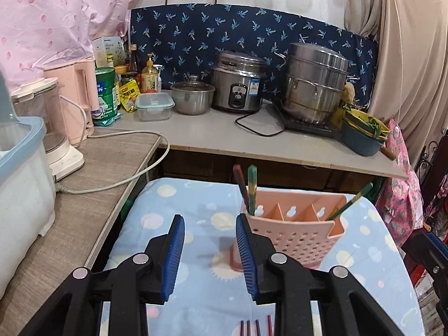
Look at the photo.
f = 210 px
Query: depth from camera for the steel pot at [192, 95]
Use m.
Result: 0.790 m.
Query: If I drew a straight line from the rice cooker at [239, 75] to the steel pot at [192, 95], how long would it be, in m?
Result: 0.210 m.
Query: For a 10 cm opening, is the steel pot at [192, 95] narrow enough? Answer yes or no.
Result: No.
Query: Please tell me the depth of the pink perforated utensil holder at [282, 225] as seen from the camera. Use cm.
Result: 25.9 cm.
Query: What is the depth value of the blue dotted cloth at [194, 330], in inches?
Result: 9.4 in.
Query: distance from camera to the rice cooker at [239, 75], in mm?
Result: 787 mm.
